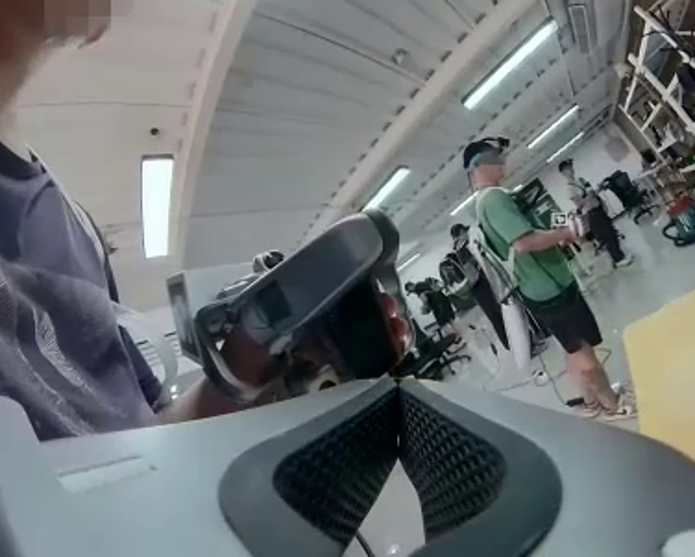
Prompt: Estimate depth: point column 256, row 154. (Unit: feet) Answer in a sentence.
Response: The image puts point column 256, row 154 at a depth of 7.8 ft.

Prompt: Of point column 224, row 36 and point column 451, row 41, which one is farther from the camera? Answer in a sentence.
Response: Comparing how far point column 451, row 41 and point column 224, row 36 are from the camera, the farther is point column 451, row 41.

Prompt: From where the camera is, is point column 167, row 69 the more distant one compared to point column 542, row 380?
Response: No.

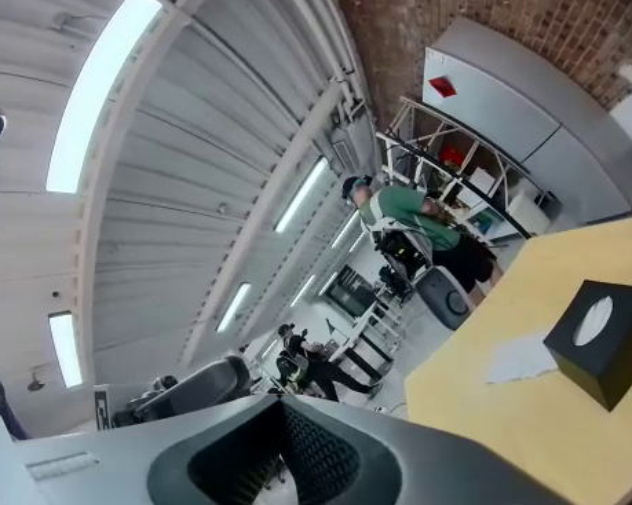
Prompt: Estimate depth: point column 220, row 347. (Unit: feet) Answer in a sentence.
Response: The image puts point column 220, row 347 at a depth of 13.3 ft.

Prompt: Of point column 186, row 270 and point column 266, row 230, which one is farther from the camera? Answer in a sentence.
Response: Comparing how far point column 266, row 230 and point column 186, row 270 are from the camera, the farther is point column 266, row 230.

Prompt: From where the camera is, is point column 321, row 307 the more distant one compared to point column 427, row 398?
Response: Yes.

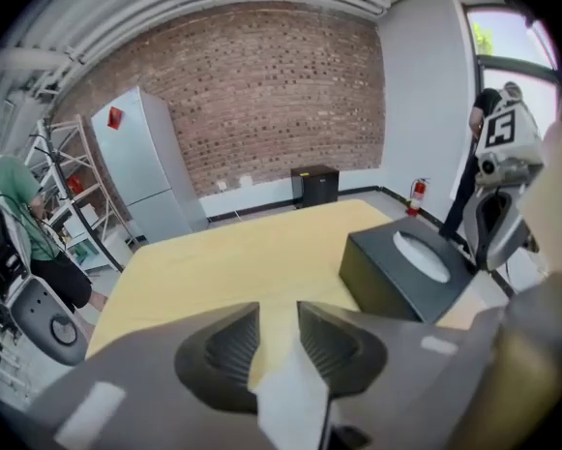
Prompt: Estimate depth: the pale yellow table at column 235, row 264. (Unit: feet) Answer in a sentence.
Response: The image puts the pale yellow table at column 235, row 264 at a depth of 0.8 ft.

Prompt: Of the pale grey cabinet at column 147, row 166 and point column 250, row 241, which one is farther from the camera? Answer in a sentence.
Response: Comparing how far point column 250, row 241 and the pale grey cabinet at column 147, row 166 are from the camera, the farther is the pale grey cabinet at column 147, row 166.

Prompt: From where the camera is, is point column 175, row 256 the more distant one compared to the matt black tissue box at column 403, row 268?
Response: Yes.

